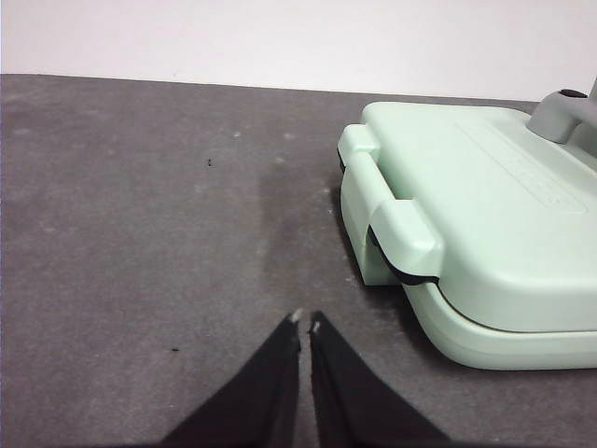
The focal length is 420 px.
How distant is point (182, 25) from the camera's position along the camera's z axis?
0.626 meters

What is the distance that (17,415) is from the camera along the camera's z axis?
0.210 metres

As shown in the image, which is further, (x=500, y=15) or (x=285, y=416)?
(x=500, y=15)

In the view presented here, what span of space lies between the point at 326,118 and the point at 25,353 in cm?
46.0

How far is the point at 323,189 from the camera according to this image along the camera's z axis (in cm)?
42.4

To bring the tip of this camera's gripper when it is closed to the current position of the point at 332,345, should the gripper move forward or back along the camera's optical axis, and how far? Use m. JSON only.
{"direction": "back", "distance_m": 0.025}

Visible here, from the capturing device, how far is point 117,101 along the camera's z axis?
583mm

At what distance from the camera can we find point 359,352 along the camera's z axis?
26.2 cm

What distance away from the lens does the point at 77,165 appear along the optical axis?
1.382ft

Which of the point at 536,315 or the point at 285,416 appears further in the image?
the point at 536,315

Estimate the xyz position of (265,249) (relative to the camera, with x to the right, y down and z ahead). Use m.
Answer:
(-0.032, 0.020, 0.337)

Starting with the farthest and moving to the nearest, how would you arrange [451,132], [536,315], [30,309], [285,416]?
[451,132], [30,309], [536,315], [285,416]

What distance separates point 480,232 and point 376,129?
15.1 centimetres

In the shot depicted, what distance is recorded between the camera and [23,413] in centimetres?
21.1

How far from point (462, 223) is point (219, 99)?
48.3 cm

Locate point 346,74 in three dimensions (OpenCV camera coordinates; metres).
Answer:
(0.067, -0.247, 0.698)

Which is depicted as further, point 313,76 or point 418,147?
point 313,76

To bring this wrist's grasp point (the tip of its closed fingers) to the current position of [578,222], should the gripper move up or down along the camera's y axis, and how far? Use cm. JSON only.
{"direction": "up", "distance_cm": 3.1}

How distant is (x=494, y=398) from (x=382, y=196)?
13.5cm

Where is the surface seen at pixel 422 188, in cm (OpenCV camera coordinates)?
(7.3, -2.3, 26.4)

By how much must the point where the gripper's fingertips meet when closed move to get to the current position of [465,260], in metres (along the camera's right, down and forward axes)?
(0.079, -0.011, 0.089)

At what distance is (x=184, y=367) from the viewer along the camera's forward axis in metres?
0.242

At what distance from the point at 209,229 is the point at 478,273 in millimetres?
221

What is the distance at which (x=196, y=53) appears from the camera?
0.651 meters

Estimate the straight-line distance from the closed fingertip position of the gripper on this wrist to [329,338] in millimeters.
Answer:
22

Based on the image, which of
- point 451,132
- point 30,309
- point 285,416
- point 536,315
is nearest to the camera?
point 285,416

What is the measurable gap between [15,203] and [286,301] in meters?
0.252
